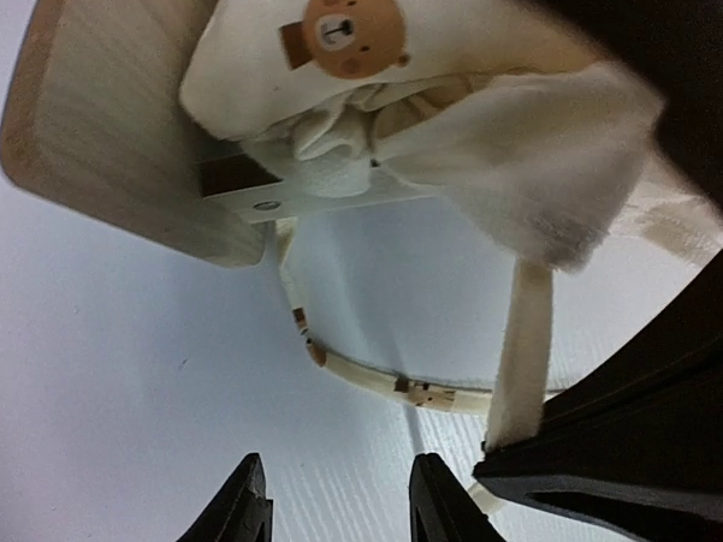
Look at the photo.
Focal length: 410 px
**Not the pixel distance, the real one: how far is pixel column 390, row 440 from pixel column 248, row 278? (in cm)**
10.7

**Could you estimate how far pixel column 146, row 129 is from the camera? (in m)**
0.092

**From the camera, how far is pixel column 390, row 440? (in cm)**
19.0

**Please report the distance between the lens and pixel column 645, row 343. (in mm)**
65

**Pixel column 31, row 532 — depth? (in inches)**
6.6

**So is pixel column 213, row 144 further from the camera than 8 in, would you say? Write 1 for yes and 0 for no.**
0

